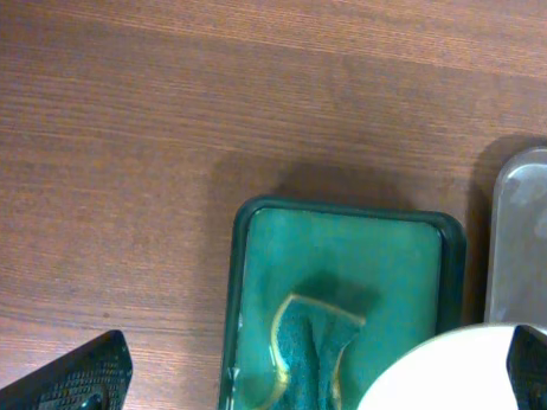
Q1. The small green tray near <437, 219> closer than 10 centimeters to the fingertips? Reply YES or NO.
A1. NO

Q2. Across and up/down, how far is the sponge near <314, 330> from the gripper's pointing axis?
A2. left 1 centimeter and down 15 centimeters

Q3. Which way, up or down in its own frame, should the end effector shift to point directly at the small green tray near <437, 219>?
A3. down

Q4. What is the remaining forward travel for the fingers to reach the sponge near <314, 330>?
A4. 17 centimeters

